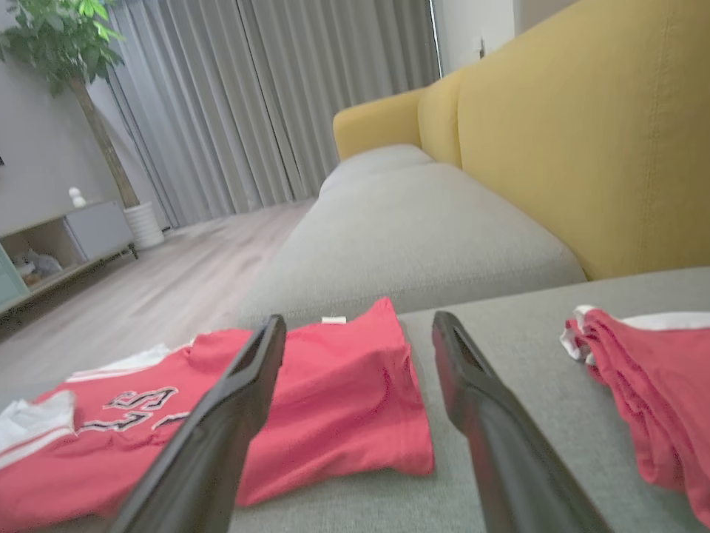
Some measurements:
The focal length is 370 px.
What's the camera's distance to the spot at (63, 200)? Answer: It's roughly 267.5 cm from the lens.
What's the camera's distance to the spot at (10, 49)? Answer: It's roughly 244.8 cm from the lens.
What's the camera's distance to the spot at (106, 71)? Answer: It's roughly 273.8 cm from the lens.
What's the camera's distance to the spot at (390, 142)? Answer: It's roughly 265.2 cm from the lens.
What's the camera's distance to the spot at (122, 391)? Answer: It's roughly 33.9 cm from the lens.
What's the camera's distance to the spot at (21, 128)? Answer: It's roughly 246.6 cm from the lens.
